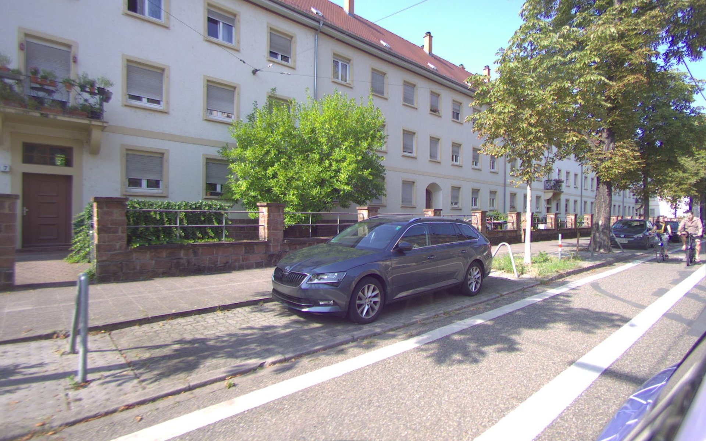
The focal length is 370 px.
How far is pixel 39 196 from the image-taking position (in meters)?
11.2

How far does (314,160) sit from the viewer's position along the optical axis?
15.3m

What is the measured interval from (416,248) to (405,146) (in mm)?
17366

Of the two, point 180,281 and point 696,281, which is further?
point 696,281

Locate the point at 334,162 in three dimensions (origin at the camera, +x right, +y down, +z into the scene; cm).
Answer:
(-51, -191, 1342)

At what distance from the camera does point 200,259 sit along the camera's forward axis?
27.0ft

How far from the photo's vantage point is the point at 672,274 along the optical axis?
374 inches

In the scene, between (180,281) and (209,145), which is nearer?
(180,281)

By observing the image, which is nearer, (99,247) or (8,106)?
(99,247)

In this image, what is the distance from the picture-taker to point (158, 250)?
25.3ft

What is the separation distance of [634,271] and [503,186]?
2126 cm

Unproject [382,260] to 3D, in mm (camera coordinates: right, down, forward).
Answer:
(520, 637, 5451)

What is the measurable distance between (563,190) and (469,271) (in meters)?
36.2

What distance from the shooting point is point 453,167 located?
25.6m

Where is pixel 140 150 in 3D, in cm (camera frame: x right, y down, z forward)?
(-736, -223, 1290)

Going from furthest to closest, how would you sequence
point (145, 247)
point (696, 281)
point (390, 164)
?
point (390, 164)
point (696, 281)
point (145, 247)

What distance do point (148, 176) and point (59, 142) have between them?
267cm

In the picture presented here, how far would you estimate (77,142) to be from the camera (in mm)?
11624

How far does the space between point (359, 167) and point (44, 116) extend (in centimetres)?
941

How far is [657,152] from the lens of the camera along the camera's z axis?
2152cm

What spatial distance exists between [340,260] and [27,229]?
37.1 ft

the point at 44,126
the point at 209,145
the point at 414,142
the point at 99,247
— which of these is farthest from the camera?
the point at 414,142

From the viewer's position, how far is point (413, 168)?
22720mm
